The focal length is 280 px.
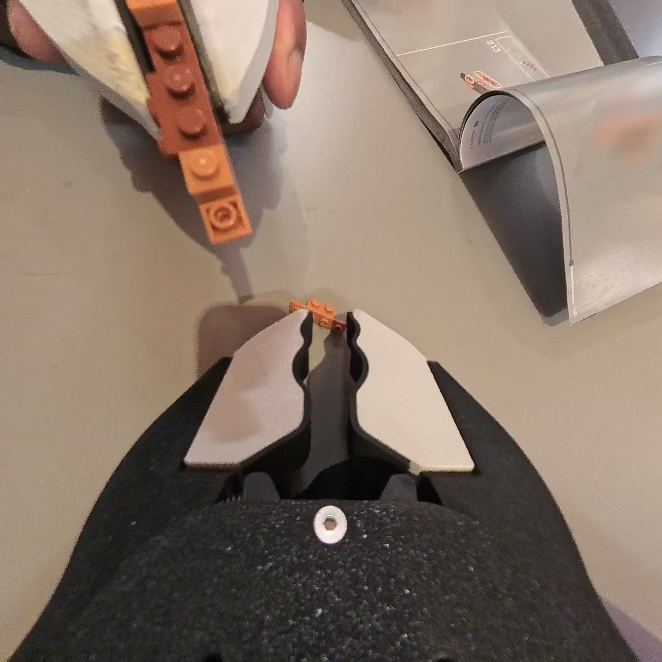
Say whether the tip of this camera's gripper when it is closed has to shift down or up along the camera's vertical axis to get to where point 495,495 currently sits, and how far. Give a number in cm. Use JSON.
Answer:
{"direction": "down", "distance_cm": 4.3}

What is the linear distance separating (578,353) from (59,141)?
32.8 centimetres

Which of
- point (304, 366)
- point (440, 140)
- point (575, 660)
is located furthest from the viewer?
point (440, 140)

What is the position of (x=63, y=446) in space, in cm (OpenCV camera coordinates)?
(-11.7, 5.0, 12.1)

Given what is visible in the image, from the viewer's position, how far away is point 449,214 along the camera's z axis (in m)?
0.185

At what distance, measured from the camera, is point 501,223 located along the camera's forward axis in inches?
7.46

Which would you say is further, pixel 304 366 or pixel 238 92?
pixel 304 366

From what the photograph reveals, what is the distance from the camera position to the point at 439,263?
0.572 feet

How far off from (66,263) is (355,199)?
0.161 meters

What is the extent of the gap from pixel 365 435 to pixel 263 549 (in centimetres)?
3.2

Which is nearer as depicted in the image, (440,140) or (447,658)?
(447,658)

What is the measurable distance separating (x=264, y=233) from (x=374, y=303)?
7.6 cm

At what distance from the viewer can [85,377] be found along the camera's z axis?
12.9cm

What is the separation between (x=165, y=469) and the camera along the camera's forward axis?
62 millimetres

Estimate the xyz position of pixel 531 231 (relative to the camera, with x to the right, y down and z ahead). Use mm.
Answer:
(138, -69, 192)

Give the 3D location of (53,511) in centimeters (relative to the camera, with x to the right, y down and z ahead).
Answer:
(-11.5, 7.5, 11.5)

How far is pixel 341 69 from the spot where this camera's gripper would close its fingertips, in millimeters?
189

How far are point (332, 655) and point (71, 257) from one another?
186 mm

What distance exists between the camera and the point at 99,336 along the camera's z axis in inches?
5.28

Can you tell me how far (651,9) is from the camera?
287 millimetres

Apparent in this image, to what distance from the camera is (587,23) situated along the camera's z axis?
262 millimetres

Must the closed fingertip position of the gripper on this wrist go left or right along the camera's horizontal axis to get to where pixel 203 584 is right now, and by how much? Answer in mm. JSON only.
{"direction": "left", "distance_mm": 19}

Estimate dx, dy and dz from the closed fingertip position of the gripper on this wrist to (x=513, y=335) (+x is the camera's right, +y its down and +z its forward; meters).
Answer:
(0.112, 0.011, 0.026)

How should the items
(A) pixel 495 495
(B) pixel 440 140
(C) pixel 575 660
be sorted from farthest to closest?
(B) pixel 440 140 → (A) pixel 495 495 → (C) pixel 575 660

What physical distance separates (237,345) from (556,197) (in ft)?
0.805

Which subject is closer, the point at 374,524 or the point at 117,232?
the point at 374,524

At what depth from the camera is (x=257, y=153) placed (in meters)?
0.173
